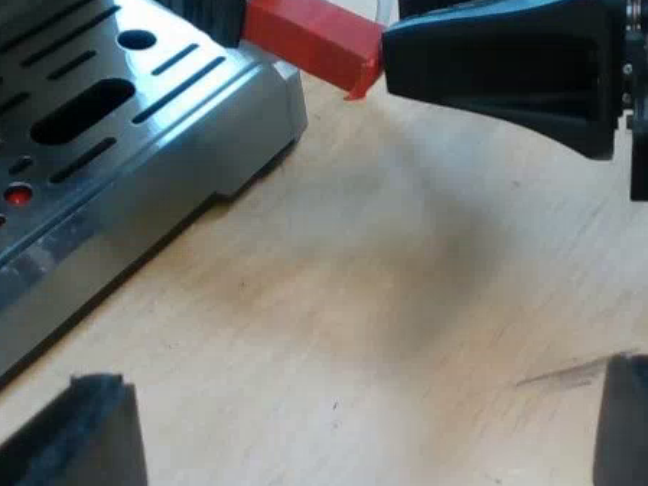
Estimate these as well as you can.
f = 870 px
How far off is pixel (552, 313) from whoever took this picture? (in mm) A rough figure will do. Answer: 414 millimeters
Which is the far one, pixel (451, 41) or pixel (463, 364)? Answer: Pixel (463, 364)
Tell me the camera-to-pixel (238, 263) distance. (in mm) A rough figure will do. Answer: 410 millimeters
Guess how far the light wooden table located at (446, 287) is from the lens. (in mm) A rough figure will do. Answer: 417 millimeters
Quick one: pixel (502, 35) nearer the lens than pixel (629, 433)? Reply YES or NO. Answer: NO
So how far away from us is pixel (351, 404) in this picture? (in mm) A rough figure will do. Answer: 365 millimeters
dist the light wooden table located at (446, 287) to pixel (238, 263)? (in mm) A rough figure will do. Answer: 100 millimeters
